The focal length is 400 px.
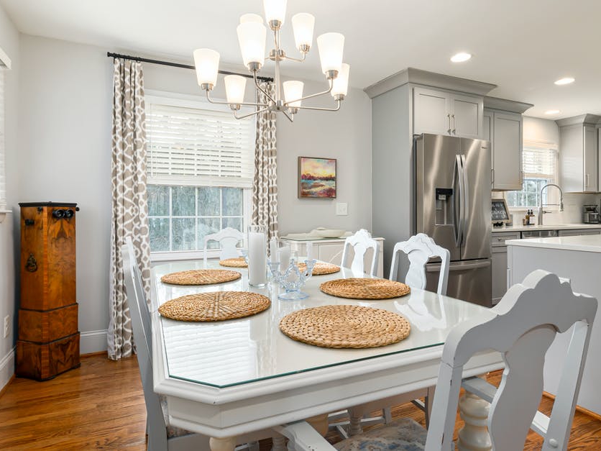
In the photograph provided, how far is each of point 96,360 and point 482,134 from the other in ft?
14.2

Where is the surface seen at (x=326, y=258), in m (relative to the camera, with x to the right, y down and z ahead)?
(0.24, 0.30, 3.63)

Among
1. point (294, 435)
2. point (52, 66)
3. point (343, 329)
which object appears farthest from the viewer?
point (52, 66)

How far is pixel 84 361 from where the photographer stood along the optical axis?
3130 millimetres

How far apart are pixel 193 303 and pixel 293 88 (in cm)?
134

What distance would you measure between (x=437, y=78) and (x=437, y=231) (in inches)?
60.0

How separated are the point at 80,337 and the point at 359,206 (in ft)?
9.44

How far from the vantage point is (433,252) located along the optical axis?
2.04m

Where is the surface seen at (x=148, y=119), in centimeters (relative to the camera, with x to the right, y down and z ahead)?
(-131, -92, 345)

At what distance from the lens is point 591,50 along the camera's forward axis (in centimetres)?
329

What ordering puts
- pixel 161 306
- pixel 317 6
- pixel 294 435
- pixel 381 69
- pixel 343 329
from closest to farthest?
pixel 294 435 → pixel 343 329 → pixel 161 306 → pixel 317 6 → pixel 381 69

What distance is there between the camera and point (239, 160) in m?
3.79

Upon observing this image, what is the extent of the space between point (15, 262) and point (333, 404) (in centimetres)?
297

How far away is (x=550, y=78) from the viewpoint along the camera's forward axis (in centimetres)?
395

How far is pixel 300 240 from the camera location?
3.69 m

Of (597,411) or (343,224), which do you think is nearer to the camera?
(597,411)

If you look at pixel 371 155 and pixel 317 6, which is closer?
pixel 317 6

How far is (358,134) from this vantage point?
14.1ft

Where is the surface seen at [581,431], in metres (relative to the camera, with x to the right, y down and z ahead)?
(1.46, 1.07, 2.01)

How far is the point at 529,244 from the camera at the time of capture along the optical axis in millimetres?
2424

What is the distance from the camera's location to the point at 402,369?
0.97 meters

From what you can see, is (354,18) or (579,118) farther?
(579,118)

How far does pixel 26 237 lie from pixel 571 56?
15.1 feet
